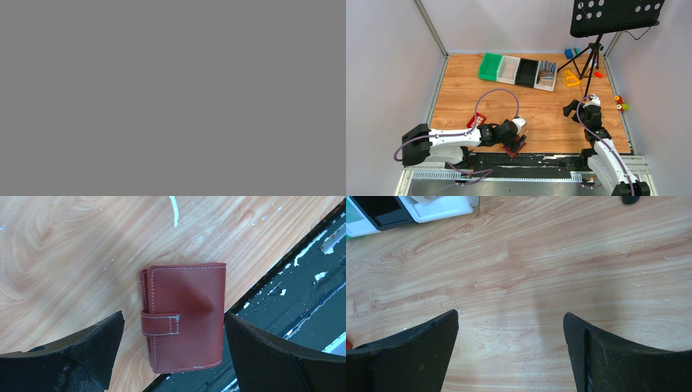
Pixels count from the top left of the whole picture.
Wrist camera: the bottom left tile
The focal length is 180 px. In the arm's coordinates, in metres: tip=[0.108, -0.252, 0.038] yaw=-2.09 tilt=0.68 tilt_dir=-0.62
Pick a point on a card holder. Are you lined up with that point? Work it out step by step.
Card holder: pixel (185, 314)
Spot straight below the gripper: (174, 315)
Gap right in the picture ≈ 0.010 m
Gap up in the picture ≈ 0.000 m
Picture right, in the arm's axes = (cos(yaw), sin(yaw)) = (cos(-2.09), sin(-2.09)) = (-0.496, -0.868)
Picture up, in the arm's axes = (-sin(yaw), cos(yaw)) = (0.868, -0.496)
Move = gap right · picture right + gap up · picture up = 0.010 · (-0.496, -0.868) + 0.000 · (0.868, -0.496) = (-0.005, -0.009) m
Goal = tip + move = (0.108, -0.252) + (-0.005, -0.009) = (0.103, -0.261) m
Length of the move = √((-0.005)² + (-0.009)²) = 0.010 m
Lined up (within 0.02 m)? 0.010 < 0.02, so yes
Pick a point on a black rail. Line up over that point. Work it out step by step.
Black rail: pixel (293, 302)
Spot straight below the gripper: (174, 315)
Gap right in the picture ≈ 0.136 m
Gap up in the picture ≈ 0.003 m
Picture right, in the arm's axes = (cos(yaw), sin(yaw)) = (cos(-2.09), sin(-2.09)) = (-0.496, -0.868)
Picture up, in the arm's axes = (-sin(yaw), cos(yaw)) = (0.868, -0.496)
Move = gap right · picture right + gap up · picture up = 0.136 · (-0.496, -0.868) + 0.003 · (0.868, -0.496) = (-0.065, -0.120) m
Goal = tip + move = (0.108, -0.252) + (-0.065, -0.120) = (0.043, -0.372) m
Length of the move = √((-0.065)² + (-0.120)²) = 0.136 m
Already lined up (within 0.02 m)? 0.136 ≥ 0.02, so no
